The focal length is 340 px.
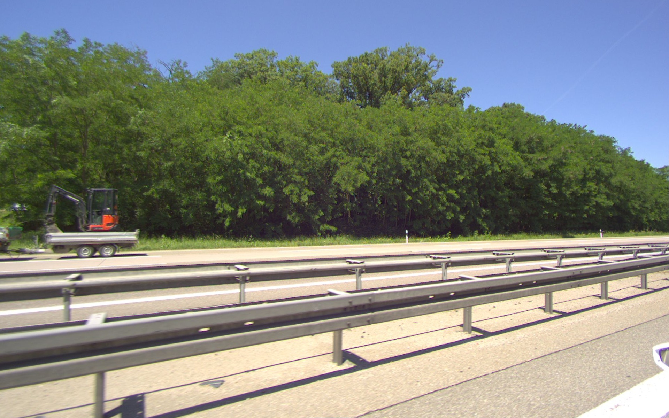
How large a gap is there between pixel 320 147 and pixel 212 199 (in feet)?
33.8

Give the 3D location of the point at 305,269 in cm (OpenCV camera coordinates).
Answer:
(-50, 86, 536)

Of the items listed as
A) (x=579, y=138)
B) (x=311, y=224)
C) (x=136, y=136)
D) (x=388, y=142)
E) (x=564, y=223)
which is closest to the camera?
(x=136, y=136)

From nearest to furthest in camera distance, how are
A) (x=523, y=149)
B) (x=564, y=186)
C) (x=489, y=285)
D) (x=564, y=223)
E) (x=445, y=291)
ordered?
(x=445, y=291), (x=489, y=285), (x=523, y=149), (x=564, y=186), (x=564, y=223)

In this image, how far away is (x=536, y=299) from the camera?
6143 millimetres

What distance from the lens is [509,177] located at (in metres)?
44.1

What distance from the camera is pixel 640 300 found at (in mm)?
6214

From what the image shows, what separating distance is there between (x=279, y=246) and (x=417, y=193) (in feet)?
74.6

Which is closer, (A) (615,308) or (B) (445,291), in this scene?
(B) (445,291)

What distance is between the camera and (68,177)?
22.5 metres

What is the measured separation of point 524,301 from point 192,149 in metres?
26.0

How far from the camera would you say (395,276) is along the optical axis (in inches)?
344

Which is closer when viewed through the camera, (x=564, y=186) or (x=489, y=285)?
(x=489, y=285)

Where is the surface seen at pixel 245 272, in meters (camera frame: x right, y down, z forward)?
(-1.31, 0.84, 4.91)

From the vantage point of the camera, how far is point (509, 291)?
4356mm

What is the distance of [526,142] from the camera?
40.9 meters

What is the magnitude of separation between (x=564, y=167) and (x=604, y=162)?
663 inches

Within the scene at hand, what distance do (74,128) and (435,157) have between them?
29079 millimetres

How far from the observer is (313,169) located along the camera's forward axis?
3148 cm

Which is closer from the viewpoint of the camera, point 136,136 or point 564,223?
point 136,136

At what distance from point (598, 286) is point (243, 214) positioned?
26812 millimetres

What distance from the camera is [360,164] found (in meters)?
32.4

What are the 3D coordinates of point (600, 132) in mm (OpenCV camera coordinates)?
(40531, -11642, 52707)
